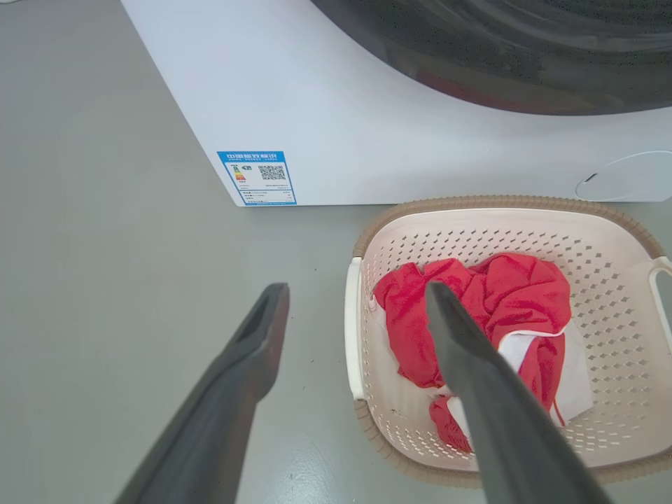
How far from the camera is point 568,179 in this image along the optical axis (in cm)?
40.8

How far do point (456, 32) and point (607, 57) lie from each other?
10.8cm

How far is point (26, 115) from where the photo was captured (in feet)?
1.991

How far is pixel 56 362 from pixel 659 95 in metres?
0.695

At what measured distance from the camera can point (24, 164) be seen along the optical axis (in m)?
0.571

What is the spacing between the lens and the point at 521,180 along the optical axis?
0.415 m

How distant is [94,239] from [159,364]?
220 mm

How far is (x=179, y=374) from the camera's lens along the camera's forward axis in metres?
0.439

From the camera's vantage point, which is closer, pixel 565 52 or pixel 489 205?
pixel 565 52

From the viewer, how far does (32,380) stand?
17.66 inches

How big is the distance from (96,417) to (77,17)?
2.542ft

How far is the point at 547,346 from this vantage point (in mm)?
349

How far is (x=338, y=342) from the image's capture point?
442mm

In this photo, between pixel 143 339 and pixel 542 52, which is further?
pixel 143 339

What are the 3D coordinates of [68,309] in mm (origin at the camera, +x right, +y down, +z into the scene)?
(-364, 78, 483)

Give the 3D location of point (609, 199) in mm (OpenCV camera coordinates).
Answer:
(396, -77, 456)

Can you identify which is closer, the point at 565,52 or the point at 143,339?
the point at 565,52
